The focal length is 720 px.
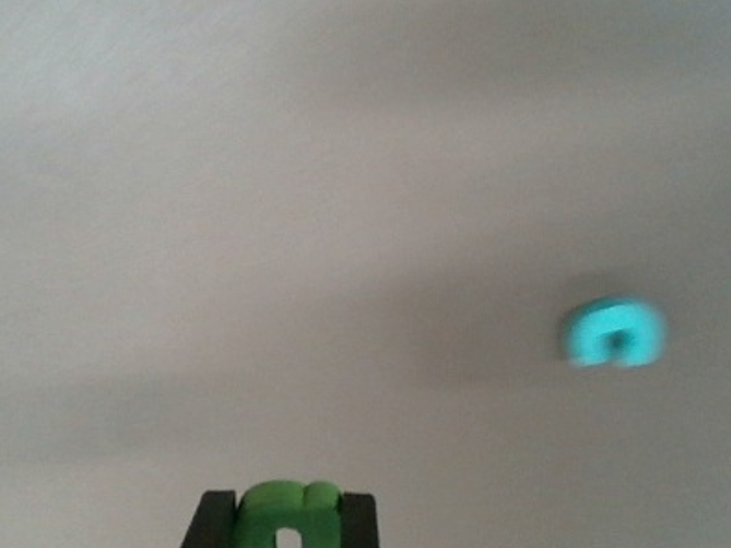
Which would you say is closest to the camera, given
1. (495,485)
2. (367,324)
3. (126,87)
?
(126,87)

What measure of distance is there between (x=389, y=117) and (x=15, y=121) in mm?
112

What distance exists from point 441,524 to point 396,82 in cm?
15.4

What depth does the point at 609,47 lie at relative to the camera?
0.207 m

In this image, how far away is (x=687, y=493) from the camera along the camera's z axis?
255 millimetres

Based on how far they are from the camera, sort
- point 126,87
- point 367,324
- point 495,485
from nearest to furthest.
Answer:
point 126,87 → point 367,324 → point 495,485

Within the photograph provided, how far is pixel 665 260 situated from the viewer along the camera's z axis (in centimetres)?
22.7

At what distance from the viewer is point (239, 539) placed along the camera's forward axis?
0.148m

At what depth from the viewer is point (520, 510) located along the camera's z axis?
256mm

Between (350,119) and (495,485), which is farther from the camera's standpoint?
(495,485)

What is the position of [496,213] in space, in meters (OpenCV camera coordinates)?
(0.040, -0.018, 0.221)

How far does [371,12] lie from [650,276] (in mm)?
118

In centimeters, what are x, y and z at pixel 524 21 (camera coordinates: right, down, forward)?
(4.4, -7.1, 20.4)

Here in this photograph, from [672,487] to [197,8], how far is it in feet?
0.728

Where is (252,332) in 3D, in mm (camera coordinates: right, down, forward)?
(-37, 19, 232)

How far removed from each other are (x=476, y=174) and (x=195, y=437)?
12.9 centimetres

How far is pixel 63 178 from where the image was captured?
0.705 ft

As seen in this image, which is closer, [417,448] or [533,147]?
[533,147]

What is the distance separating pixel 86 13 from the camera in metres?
0.201

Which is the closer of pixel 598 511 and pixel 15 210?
pixel 15 210

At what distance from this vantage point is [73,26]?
202 mm

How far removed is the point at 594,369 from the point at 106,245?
16.3 cm

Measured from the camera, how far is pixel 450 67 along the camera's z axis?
0.208m
